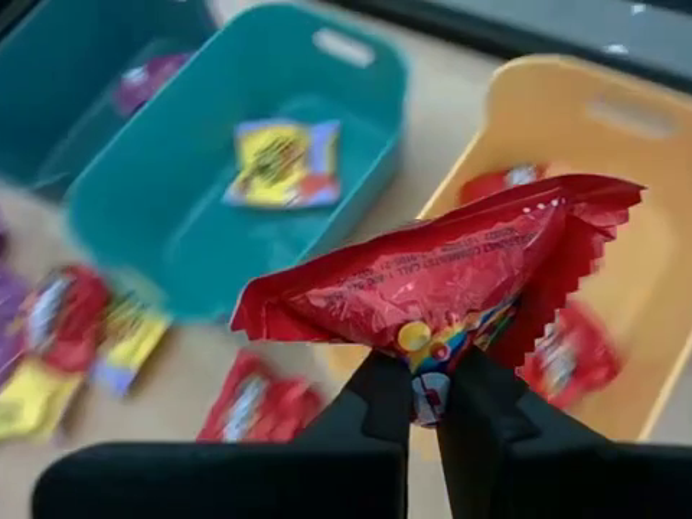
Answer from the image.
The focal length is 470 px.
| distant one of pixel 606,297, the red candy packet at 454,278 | Pixel 606,297. |
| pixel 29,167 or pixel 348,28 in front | Pixel 348,28. |
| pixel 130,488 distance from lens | 3.6 centimeters. |
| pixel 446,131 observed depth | 33.7 centimeters. |
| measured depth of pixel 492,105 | 26.1 centimeters. |
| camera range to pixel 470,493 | 7.0 centimeters. |
